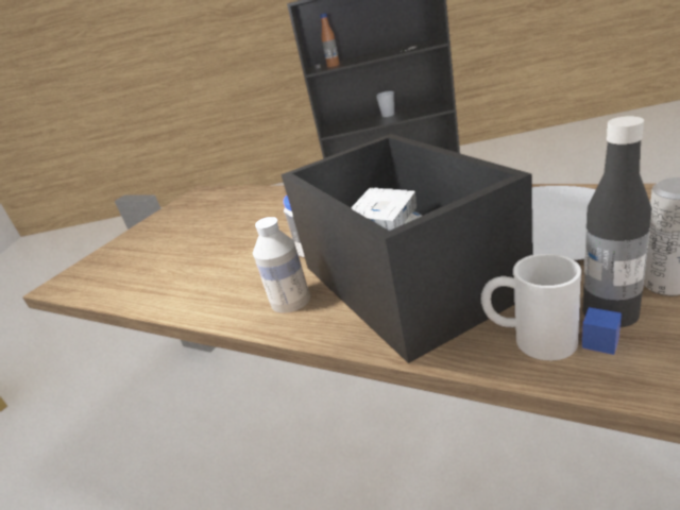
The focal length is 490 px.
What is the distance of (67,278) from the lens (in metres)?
0.987

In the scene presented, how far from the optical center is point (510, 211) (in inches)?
22.17

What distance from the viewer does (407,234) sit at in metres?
0.505

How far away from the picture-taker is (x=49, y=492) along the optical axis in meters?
1.658

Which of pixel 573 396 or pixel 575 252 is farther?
pixel 575 252

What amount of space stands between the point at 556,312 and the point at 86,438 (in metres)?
1.900

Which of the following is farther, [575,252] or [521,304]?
[575,252]

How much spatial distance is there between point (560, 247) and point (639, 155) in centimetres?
25.5

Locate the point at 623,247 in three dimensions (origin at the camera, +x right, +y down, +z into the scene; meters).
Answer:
(0.293, -0.008, 0.504)

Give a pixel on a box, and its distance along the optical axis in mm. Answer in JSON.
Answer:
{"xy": [387, 206], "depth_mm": 689}

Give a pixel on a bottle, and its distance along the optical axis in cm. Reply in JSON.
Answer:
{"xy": [618, 227], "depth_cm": 49.5}

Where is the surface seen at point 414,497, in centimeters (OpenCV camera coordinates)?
(21.1, 68.3, 136.9)

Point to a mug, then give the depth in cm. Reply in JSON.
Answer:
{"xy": [542, 306], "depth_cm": 50.3}

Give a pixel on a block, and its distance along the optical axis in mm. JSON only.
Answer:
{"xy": [601, 330], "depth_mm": 516}

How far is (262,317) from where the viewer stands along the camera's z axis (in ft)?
2.373

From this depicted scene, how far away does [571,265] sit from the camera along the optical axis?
0.521 m

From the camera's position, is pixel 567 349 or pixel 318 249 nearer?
pixel 567 349

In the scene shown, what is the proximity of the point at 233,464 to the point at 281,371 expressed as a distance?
1.405 feet

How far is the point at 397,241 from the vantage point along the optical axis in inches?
19.79

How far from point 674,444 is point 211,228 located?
4.481ft

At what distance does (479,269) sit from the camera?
574 millimetres
